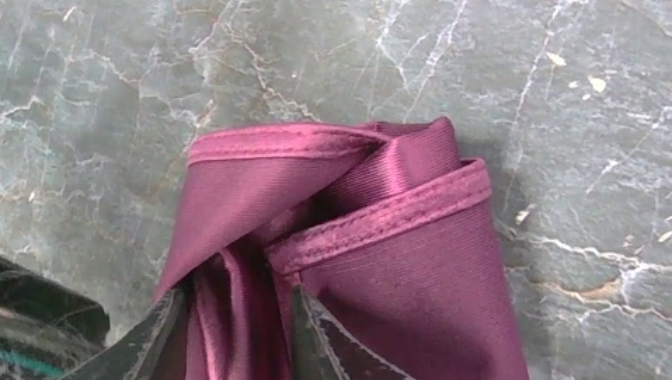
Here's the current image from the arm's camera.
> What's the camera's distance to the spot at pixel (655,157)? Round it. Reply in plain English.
That's 14 centimetres.
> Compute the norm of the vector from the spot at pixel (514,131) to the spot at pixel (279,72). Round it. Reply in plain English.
I get 7 centimetres.
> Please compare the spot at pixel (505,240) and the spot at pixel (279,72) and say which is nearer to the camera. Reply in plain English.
Going with the spot at pixel (505,240).
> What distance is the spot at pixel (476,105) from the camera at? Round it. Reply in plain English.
Close to 16 centimetres.
